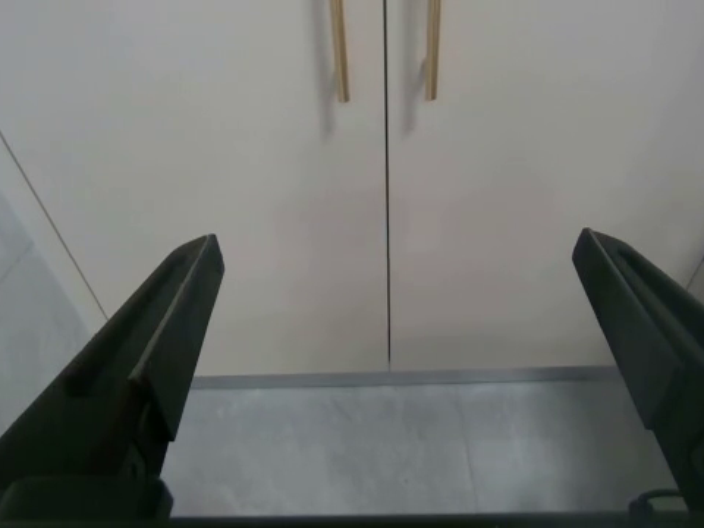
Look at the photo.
Q: camera distance: the spot at (439, 273) less than the spot at (541, 371)?
A: Yes
Q: Which is more close to camera, the spot at (169, 41) or the spot at (368, 163)?
A: Between the spot at (169, 41) and the spot at (368, 163), the one closer to the camera is the spot at (169, 41).
Q: Camera-wise, the spot at (436, 188) or the spot at (134, 33), which is closer?
A: Between the spot at (436, 188) and the spot at (134, 33), the one more in the foreground is the spot at (134, 33).
